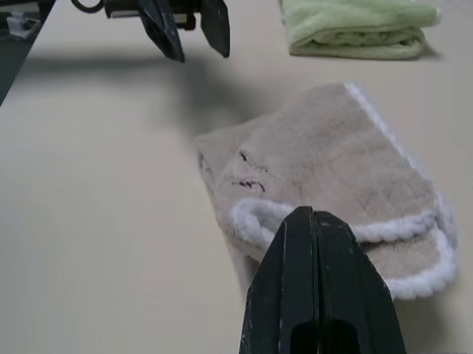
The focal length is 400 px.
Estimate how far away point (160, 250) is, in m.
0.23
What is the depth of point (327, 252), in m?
0.10
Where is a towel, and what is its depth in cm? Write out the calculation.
Position in the image: (340, 13)
Edge pixels: (282, 10), (437, 19)
Span in pixels = √((437 − 282)² + (19 − 10)²) = 155 px
Physical span ≈ 17.9 cm
Depth = focal length × physical span ÷ span in pixels = 400 × 17.9 ÷ 155 = 46.2 cm
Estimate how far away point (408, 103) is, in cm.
36.7
